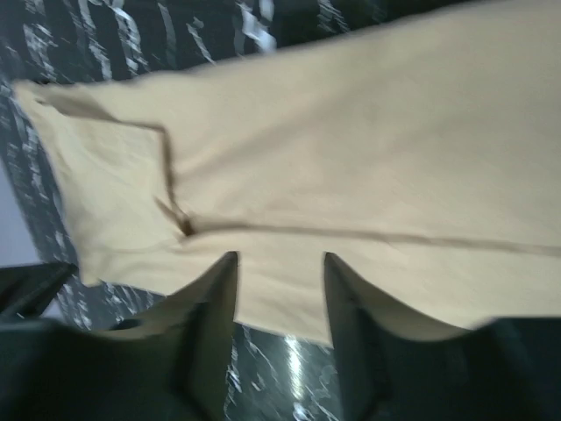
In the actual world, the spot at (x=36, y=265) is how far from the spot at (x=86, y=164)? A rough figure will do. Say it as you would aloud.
Thirteen centimetres.
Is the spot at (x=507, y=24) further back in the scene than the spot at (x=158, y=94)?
No.
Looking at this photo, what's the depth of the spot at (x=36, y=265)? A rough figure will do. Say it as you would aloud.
Thirty-eight centimetres.
